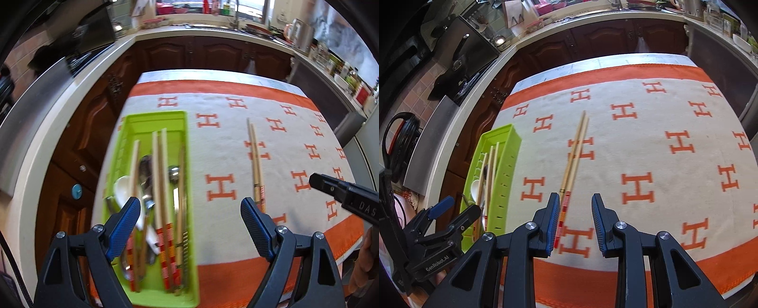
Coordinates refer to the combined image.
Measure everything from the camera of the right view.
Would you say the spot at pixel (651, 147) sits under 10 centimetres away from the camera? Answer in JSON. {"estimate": false}
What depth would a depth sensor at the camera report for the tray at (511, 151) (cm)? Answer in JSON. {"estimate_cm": 27.9}
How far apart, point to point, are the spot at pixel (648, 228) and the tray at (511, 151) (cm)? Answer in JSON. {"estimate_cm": 28.0}
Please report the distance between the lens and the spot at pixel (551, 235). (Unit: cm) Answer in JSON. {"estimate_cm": 7.8}
